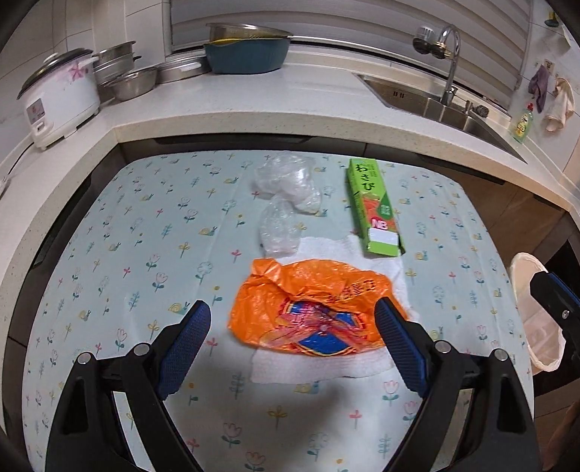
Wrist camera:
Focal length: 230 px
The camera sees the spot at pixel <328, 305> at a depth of 18.7 cm.
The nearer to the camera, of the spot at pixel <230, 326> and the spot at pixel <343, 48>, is the spot at pixel <230, 326>.
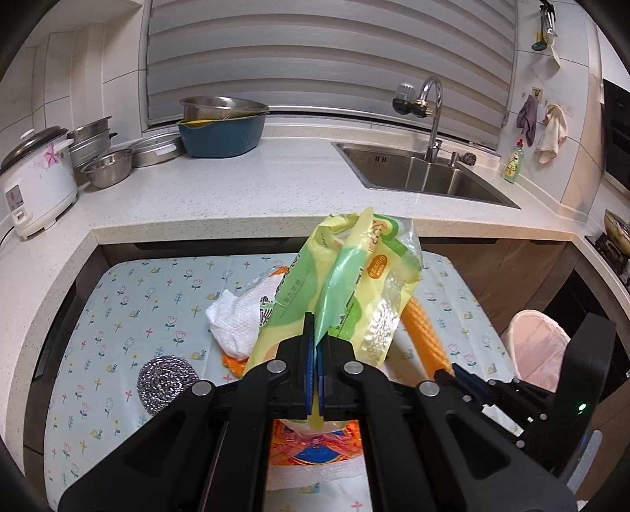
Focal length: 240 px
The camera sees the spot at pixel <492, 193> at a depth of 66.1 cm.
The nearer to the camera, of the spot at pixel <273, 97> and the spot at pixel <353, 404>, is the spot at pixel <353, 404>.
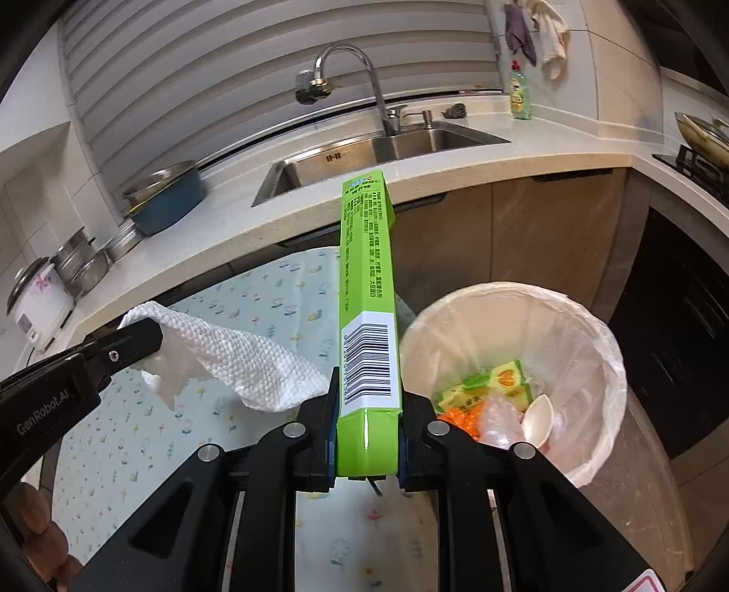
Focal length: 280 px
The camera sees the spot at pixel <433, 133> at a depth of 74.4 cm.
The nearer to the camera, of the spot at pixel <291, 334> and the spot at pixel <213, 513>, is the spot at pixel <213, 513>.
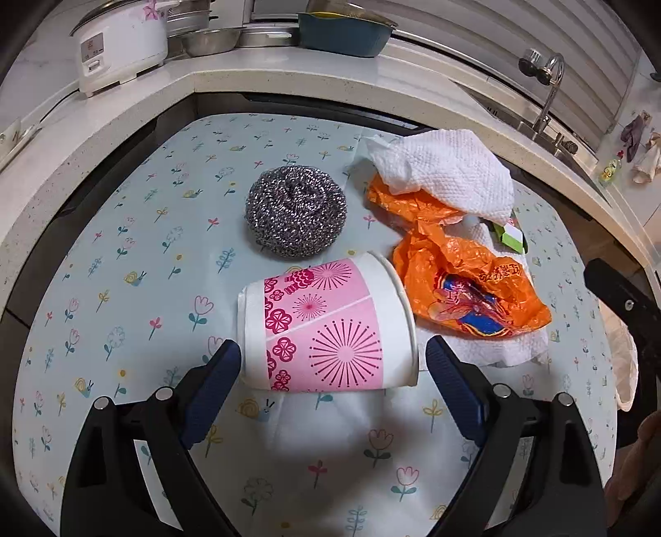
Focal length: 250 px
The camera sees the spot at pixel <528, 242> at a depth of 25.0 cm.
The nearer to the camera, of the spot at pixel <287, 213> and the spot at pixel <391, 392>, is the spot at pixel <391, 392>.
